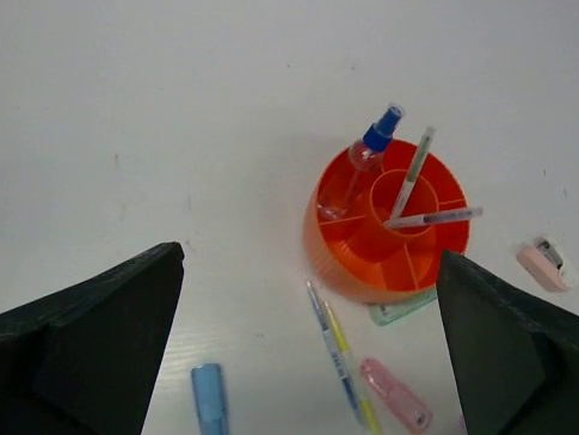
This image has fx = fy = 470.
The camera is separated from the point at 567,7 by 67.9cm.
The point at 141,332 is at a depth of 12.3cm.
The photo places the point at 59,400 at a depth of 8.7cm.
